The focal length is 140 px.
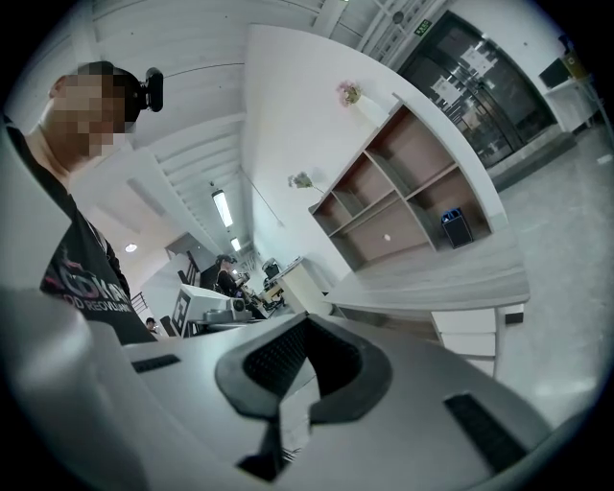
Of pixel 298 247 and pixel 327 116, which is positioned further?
pixel 298 247

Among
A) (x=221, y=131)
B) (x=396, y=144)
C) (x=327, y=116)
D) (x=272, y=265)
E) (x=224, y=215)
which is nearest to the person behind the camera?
(x=396, y=144)

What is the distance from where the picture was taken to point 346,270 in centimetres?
113.0

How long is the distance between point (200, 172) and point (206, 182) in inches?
8.77

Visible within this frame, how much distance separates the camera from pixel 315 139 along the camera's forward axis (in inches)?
26.88

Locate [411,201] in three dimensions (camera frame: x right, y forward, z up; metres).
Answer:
(0.353, 0.431, 0.148)

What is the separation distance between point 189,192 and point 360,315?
88.48 inches

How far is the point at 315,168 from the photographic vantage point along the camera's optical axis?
0.81 metres

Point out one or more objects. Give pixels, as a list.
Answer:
- drawer (464, 330)

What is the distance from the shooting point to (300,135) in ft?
2.42

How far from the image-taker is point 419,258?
0.46m

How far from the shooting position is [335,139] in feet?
1.96

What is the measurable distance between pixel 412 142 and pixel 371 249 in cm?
56.0

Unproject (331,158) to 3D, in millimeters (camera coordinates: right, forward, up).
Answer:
(117, 682, 445)

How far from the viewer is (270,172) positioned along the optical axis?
1240 mm

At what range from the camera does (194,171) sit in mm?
1310

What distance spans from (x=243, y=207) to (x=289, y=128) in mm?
2324

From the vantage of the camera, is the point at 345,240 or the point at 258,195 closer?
the point at 345,240
